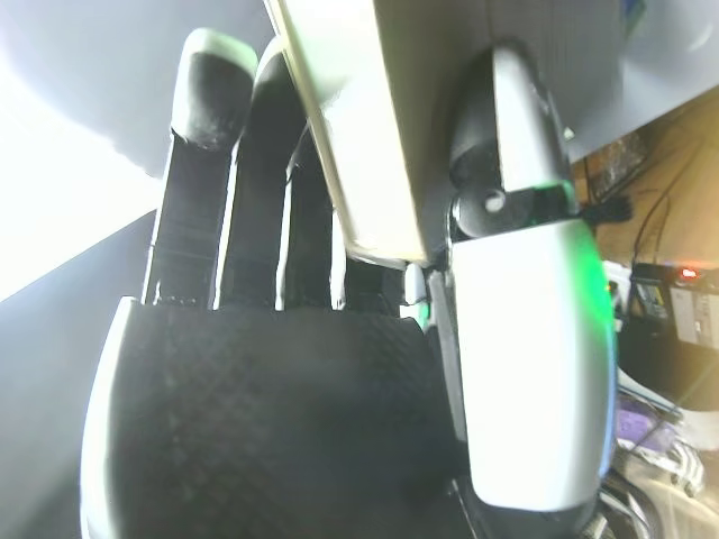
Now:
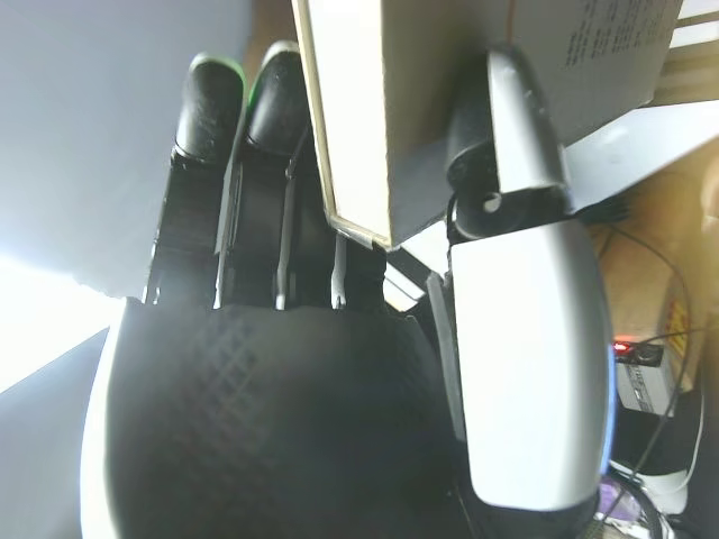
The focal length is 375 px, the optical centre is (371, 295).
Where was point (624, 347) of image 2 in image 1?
[694, 274]
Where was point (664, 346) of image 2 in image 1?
out of view
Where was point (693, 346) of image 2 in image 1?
out of view
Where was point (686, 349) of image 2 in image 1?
out of view
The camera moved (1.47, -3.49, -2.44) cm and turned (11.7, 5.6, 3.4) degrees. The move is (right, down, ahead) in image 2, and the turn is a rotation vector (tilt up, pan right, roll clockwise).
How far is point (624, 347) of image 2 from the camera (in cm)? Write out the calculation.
Match in image 1: (694, 274)
Lens distortion: too large to triangulate
Depth by eye ≈ 74.3 cm
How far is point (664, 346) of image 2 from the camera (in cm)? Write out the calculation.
Match in image 1: out of view, so can't triangulate
Depth by eye ≈ 69.3 cm
